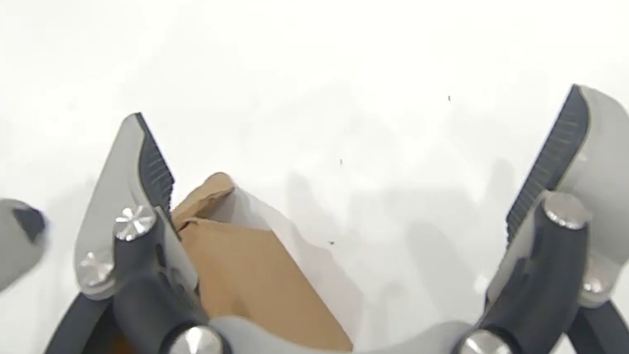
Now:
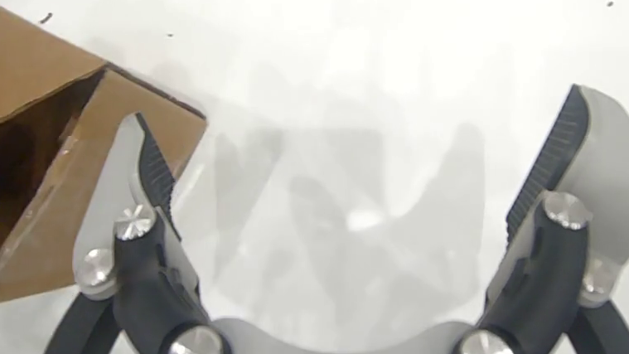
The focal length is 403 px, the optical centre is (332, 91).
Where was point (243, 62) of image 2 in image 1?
[409, 271]
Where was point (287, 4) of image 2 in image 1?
[443, 205]
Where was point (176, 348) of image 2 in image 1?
on the gripper
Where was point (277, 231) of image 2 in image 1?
out of view
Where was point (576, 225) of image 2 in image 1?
on the gripper
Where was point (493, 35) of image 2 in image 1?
out of view
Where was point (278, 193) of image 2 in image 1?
out of view
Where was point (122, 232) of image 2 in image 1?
on the gripper
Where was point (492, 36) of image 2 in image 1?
out of view
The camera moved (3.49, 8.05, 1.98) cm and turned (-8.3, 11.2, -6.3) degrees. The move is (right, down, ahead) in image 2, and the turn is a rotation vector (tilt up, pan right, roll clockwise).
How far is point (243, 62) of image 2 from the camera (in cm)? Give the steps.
In image 1: (409, 271)
Lens distortion: small
Without the rotation = (409, 271) rotated by (8.3, -11.2, 6.3) degrees = (312, 206)
Shift in y = 206 - 62 = 144 px
Pixels from centre = 206 - 91 = 115 px
Depth = (focal length * move down - pixels from centre * move ahead) / shift = (403 * 8.05 - 115 * 1.98) / 144 = (3244.15 - 227.7) / 144 = 3016.45 / 144 = 20.9 cm
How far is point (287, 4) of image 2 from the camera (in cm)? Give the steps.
In image 1: (443, 205)
Lens distortion: small
Without the rotation = (443, 205) rotated by (8.3, -11.2, 6.3) degrees = (350, 148)
Shift in y = 148 - 4 = 144 px
Pixels from centre = 148 - 91 = 57 px
Depth = (focal length * move down - pixels from centre * move ahead) / shift = (403 * 8.05 - 57 * 1.98) / 144 = (3244.15 - 112.86) / 144 = 3131.29 / 144 = 21.7 cm
